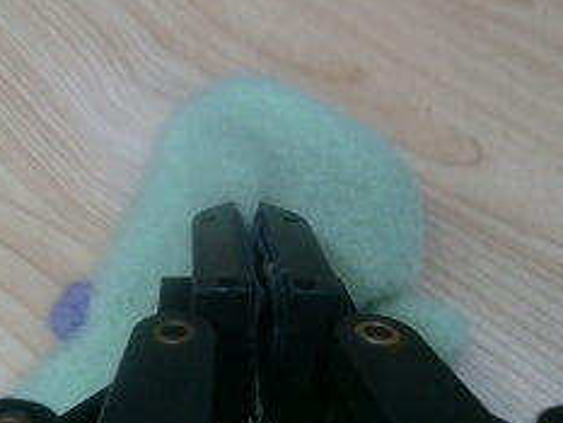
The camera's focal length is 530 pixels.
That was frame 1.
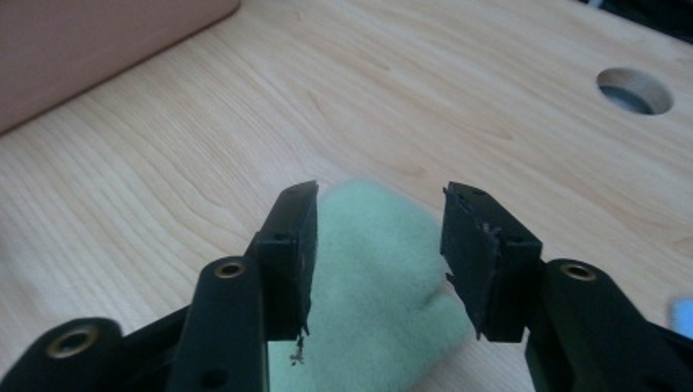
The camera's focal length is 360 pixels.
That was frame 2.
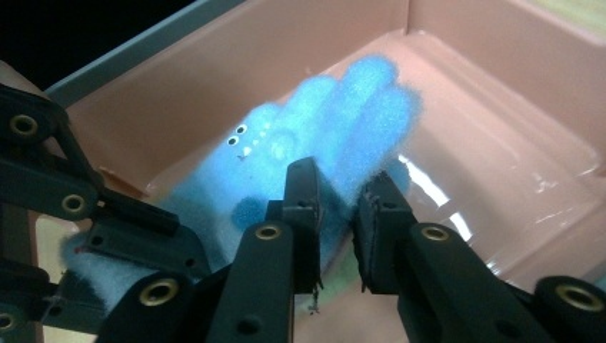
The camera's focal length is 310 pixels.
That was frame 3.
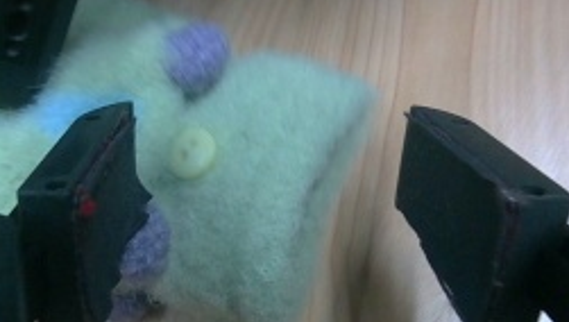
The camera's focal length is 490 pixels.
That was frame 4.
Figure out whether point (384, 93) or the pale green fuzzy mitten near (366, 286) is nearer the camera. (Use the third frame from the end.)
pale green fuzzy mitten near (366, 286)
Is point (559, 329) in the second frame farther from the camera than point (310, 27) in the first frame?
No
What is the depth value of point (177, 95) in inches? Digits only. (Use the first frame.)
6.2
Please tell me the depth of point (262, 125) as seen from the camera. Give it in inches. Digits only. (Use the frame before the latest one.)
4.6
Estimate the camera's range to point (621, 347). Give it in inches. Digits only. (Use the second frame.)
2.0
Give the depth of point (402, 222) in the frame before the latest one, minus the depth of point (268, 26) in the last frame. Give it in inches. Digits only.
-3.4
